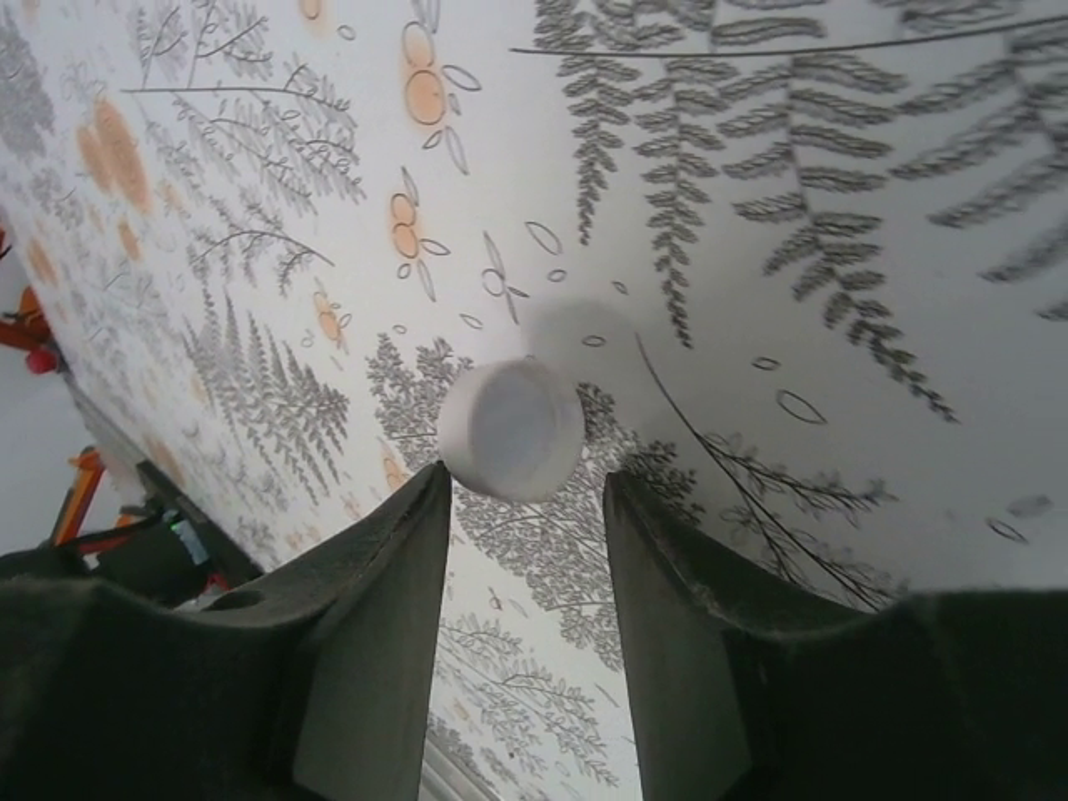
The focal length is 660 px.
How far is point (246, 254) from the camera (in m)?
0.237
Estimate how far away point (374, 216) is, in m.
0.171
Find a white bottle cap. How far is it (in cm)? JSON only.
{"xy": [514, 428], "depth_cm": 13.9}
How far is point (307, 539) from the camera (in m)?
0.328
